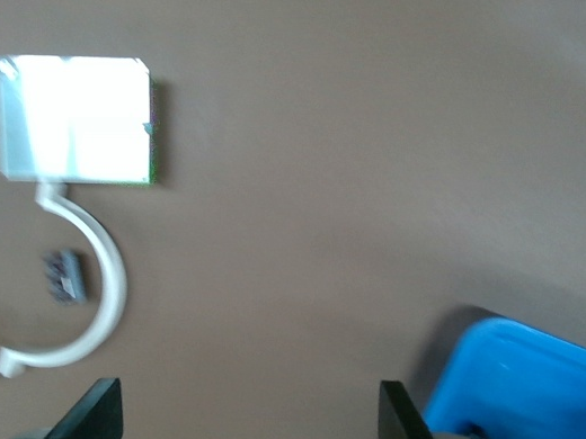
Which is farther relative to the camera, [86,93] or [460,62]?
[460,62]

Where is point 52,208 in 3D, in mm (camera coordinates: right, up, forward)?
(-219, 10, 389)

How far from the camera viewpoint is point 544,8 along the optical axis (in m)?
0.399

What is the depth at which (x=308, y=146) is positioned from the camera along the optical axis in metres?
0.409

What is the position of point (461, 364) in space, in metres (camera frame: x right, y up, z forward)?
(0.153, -0.132, 0.396)

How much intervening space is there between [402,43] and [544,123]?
5.88 inches

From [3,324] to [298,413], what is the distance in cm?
31.2

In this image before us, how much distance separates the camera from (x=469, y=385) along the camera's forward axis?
1.408ft

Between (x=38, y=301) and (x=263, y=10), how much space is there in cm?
35.3

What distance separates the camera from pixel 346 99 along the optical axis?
1.330 ft

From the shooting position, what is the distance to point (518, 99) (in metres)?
0.406

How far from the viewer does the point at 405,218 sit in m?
0.416

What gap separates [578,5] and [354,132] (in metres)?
0.223

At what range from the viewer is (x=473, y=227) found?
0.417 m

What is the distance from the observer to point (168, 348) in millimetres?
427

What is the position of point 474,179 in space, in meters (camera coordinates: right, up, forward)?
(0.169, 0.037, 0.413)

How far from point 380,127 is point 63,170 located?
0.931ft

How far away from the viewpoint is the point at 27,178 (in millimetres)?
410

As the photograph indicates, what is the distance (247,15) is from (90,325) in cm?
33.3

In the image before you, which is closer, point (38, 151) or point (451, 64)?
point (38, 151)

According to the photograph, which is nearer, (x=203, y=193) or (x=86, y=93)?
(x=86, y=93)
